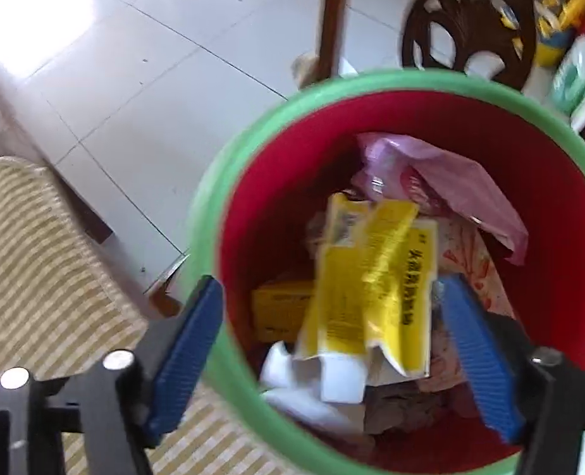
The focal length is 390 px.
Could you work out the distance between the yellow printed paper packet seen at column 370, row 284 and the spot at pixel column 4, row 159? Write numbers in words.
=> Thirty-one centimetres
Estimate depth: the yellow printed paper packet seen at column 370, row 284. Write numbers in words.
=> Twenty-one centimetres
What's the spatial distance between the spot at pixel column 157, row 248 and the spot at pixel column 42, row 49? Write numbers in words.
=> One hundred thirty-one centimetres
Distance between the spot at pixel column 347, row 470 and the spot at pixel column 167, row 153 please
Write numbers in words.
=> One hundred eighteen centimetres
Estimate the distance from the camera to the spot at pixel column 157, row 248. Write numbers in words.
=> One hundred six centimetres
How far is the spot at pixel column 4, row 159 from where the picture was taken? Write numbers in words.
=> Twenty-seven centimetres
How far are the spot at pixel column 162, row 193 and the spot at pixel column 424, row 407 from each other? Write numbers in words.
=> One hundred two centimetres
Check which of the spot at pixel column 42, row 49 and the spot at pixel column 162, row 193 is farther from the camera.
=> The spot at pixel column 42, row 49
